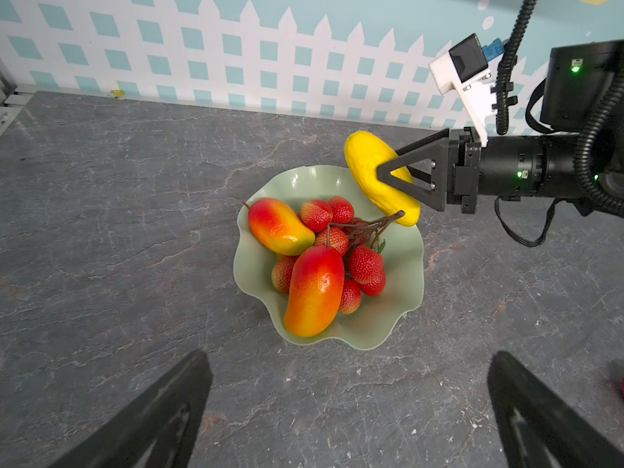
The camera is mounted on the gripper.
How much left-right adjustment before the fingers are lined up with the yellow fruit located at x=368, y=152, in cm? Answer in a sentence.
With respect to the gripper tips, the lateral displacement of the yellow fruit located at x=368, y=152 is 2.8 centimeters right.
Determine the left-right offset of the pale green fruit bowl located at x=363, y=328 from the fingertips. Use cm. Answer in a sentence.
Relative to the jaws, the side-to-side position of the pale green fruit bowl located at x=363, y=328 is 2.0 centimeters right.
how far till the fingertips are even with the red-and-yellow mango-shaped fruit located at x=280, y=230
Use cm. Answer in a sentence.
Measured along the approach axis, the fingertips are short of the red-and-yellow mango-shaped fruit located at x=280, y=230 by 19.4 centimeters.
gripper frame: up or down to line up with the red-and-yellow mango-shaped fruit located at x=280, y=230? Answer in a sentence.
To aim directly at the red-and-yellow mango-shaped fruit located at x=280, y=230, the end effector must shift, in its own frame, down.
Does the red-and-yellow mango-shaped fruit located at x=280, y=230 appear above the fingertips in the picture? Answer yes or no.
Yes.
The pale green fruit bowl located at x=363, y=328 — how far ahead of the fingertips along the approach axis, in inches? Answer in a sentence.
Only counting the approach direction, the pale green fruit bowl located at x=363, y=328 is forward of the fingertip plane by 6.0 inches.
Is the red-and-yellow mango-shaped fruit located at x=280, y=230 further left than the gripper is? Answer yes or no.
Yes
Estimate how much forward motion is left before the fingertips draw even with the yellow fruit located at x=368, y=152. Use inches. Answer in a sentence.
The yellow fruit located at x=368, y=152 lies ahead of the gripper tips, along the gripper axis, by 9.6 inches.
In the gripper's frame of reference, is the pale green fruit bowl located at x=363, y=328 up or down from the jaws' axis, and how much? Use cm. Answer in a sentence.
In the end effector's frame, the vertical correction needed to align with the pale green fruit bowl located at x=363, y=328 is 15.2 centimeters down.
